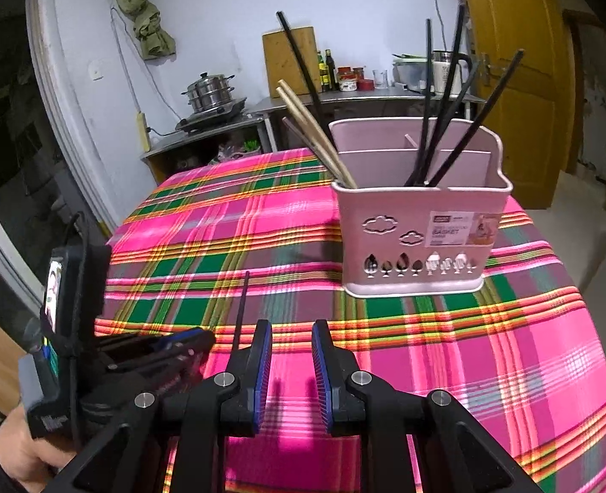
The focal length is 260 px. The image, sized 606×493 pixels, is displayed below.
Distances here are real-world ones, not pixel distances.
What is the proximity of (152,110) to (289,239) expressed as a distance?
154.6cm

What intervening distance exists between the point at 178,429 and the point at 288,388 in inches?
5.59

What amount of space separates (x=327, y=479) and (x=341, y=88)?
1566 mm

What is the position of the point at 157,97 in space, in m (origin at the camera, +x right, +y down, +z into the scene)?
(-0.904, -0.969, 1.287)

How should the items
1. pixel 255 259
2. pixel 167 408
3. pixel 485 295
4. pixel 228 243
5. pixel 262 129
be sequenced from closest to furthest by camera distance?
pixel 167 408
pixel 485 295
pixel 255 259
pixel 228 243
pixel 262 129

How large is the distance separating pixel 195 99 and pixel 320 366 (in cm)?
152.5

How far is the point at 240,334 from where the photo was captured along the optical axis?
0.759 ft

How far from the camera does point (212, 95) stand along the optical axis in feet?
3.916

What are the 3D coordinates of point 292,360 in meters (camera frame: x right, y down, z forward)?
(-0.008, 0.094, 0.203)

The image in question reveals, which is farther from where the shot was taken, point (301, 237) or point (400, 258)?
point (301, 237)

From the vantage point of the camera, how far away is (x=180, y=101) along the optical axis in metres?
1.453

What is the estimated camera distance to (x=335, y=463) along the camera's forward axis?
13.2cm

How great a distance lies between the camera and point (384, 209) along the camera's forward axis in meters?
0.185

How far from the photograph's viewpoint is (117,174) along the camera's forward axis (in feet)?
3.574

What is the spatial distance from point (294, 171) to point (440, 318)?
38.0cm

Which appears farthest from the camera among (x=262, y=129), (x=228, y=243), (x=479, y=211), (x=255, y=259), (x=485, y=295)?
(x=262, y=129)

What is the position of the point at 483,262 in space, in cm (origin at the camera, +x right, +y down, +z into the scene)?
(16.8, 1.2, 20.3)

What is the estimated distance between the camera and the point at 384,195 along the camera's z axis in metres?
0.175

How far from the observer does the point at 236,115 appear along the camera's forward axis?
49.36 inches

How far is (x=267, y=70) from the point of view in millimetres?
1333

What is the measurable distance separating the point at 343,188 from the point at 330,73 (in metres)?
1.481

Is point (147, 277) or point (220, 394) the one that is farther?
point (147, 277)
